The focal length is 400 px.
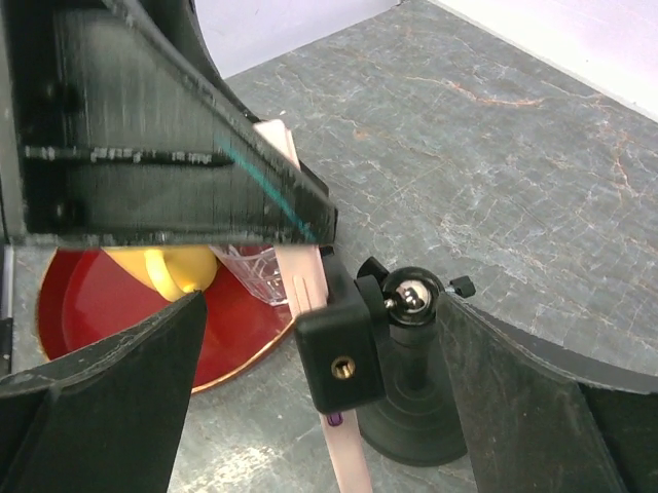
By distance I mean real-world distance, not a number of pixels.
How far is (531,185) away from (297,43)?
1.682ft

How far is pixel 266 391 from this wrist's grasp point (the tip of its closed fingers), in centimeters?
21.0

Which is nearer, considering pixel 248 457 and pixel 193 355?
pixel 193 355

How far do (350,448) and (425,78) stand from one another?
1.694 feet

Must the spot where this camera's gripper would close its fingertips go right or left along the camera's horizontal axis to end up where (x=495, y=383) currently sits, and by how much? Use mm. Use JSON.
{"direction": "right", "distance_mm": 44}

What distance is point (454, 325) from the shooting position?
5.12 inches

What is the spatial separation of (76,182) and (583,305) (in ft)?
1.178

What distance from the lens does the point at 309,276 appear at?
12.5 centimetres

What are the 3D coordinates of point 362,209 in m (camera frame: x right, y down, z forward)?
(0.037, -0.041, 0.428)

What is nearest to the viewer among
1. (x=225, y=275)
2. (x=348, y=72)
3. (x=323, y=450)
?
(x=323, y=450)

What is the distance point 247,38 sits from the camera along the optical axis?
0.679 meters

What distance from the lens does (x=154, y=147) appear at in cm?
10.5

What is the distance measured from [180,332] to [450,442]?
227 millimetres

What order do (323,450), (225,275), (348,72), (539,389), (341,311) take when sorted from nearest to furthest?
(539,389), (341,311), (323,450), (225,275), (348,72)

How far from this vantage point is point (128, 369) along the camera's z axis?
0.090 metres

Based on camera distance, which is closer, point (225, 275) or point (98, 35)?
point (98, 35)

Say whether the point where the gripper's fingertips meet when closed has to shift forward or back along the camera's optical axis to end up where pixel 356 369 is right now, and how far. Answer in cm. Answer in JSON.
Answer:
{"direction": "back", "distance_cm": 2.2}

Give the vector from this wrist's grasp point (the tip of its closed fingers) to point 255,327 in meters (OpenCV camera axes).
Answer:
(-0.062, 0.051, 0.212)

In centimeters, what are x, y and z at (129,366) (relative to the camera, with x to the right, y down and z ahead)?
(-4.5, 2.7, 9.0)

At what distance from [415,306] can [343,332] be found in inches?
2.11

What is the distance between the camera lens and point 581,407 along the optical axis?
0.067 meters

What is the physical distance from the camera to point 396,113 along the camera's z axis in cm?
51.2

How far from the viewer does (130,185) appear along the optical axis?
10.7cm

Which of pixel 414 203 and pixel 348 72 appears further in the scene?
pixel 348 72

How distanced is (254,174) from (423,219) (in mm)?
318

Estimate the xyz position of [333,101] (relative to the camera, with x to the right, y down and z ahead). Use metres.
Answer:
(0.009, -0.201, 0.551)

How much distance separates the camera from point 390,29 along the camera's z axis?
2.109 ft
